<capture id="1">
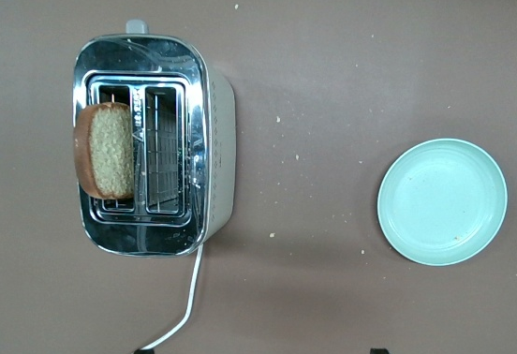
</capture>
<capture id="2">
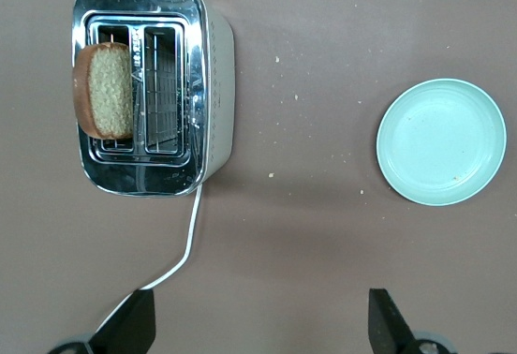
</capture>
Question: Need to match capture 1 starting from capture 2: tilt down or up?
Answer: up

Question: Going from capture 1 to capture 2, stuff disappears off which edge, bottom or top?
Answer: top

